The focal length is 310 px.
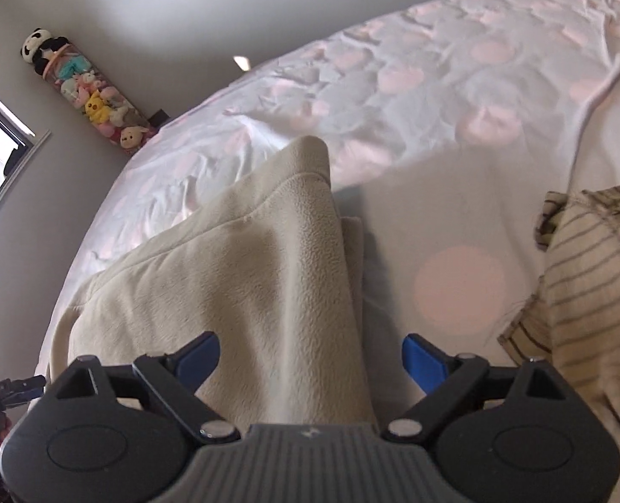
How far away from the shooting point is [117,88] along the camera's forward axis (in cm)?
153.1

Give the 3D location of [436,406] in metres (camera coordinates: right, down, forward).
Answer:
(0.029, 0.035, 0.063)

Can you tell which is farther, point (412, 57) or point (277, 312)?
point (412, 57)

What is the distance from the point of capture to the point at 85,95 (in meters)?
1.35

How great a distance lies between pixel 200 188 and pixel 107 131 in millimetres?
1648

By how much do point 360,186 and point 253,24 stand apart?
4.802ft

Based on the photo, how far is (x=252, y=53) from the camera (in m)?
1.41

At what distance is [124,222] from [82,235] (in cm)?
121.6

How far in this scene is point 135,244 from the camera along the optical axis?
531 millimetres

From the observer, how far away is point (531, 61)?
29.2cm

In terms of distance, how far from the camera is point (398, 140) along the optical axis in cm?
33.2

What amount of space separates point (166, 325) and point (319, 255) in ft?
0.48

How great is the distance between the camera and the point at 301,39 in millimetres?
1329

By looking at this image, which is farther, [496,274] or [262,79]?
[262,79]

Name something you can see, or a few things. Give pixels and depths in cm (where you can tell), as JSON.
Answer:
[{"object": "striped beige garment", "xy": [594, 281]}, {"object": "white cord", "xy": [590, 102]}, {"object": "dotted sheet", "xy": [457, 288], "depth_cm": 21.4}]

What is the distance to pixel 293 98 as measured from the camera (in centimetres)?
53.1

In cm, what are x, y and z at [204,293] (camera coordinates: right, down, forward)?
(-7.8, 3.1, 22.7)

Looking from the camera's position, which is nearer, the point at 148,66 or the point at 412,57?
the point at 412,57
